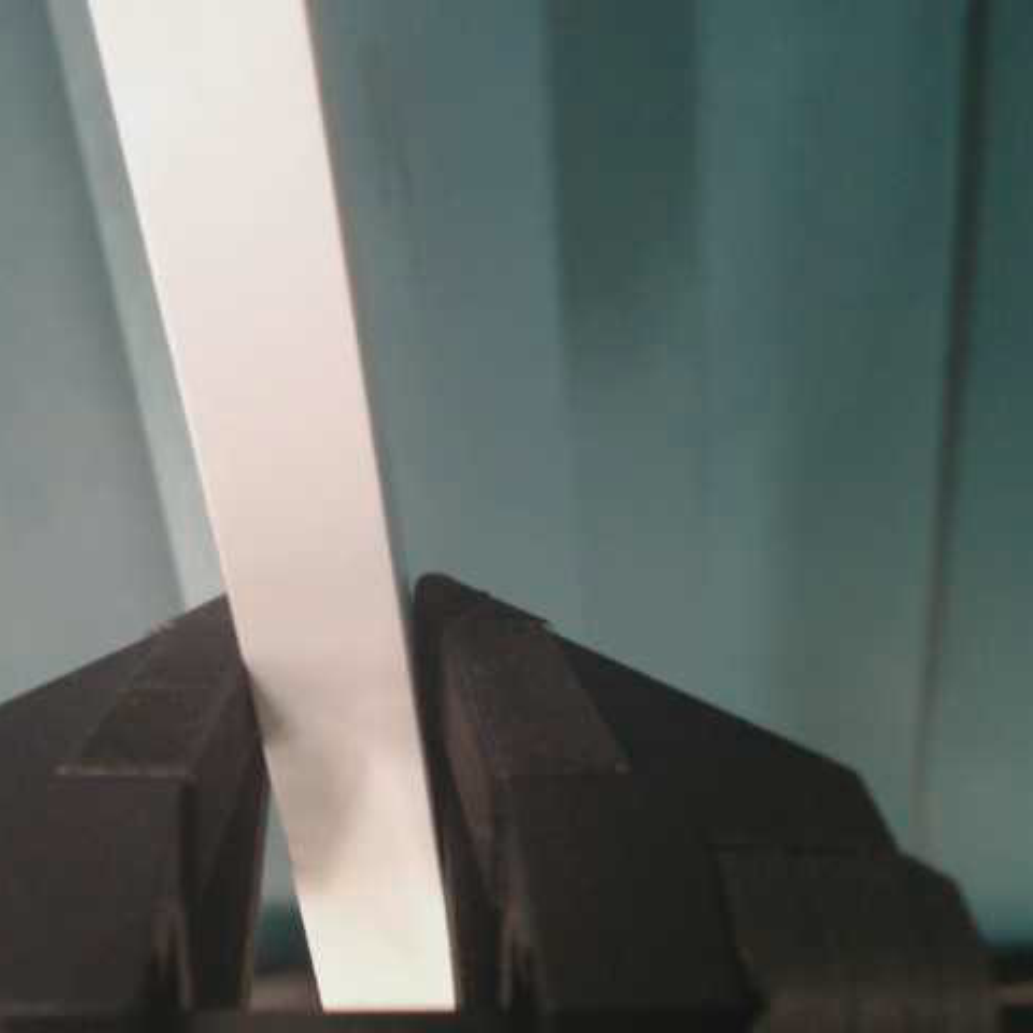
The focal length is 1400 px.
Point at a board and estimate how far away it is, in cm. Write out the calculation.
Pixel: (252, 326)
Opposite edges: (209, 516), (380, 483)
Apparent size = sqrt((380 - 209)^2 + (516 - 483)^2) = 174 px
True size ≈ 1.4 cm
Distance = focal length * true size / apparent size = 1400 * 1.4 / 174 = 11.3 cm
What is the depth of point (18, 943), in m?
0.078
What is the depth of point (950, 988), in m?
0.077
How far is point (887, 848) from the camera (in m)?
0.080
